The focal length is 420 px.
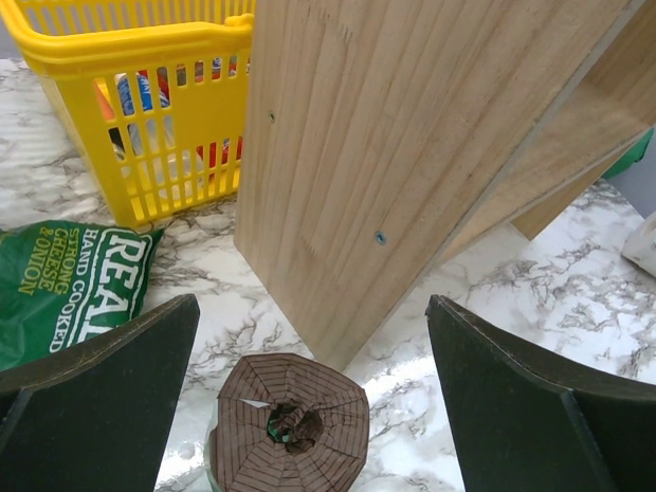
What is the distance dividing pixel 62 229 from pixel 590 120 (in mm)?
543

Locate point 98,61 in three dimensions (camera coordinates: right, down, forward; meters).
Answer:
(-0.151, -0.122, 0.273)

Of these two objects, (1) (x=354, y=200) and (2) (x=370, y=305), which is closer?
(1) (x=354, y=200)

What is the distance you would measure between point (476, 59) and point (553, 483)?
15.8 cm

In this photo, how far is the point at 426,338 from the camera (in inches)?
18.77

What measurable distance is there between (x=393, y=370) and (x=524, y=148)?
0.317 meters

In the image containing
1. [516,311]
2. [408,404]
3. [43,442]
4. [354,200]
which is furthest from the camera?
[516,311]

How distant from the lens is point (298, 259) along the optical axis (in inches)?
14.69

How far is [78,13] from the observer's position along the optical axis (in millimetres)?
504

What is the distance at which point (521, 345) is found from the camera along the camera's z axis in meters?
0.096

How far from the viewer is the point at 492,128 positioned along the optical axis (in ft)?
0.585

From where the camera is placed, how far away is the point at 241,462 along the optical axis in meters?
0.262

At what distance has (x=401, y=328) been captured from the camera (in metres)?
0.477

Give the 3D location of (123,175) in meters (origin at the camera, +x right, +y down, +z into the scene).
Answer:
(-0.195, -0.067, 0.394)

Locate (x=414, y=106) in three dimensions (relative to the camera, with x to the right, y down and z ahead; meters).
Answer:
(0.043, -0.069, 0.207)

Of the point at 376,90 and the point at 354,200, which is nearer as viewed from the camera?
the point at 376,90

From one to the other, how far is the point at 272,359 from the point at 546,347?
37.6 cm

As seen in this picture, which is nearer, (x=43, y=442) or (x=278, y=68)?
(x=43, y=442)

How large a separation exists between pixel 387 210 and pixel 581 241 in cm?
53.2

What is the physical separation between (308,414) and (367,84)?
0.724 ft

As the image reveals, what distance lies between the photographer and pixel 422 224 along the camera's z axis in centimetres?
23.4

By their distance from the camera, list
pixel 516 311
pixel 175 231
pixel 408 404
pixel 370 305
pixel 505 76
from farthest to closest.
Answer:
pixel 516 311 → pixel 175 231 → pixel 408 404 → pixel 370 305 → pixel 505 76

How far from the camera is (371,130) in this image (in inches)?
9.33
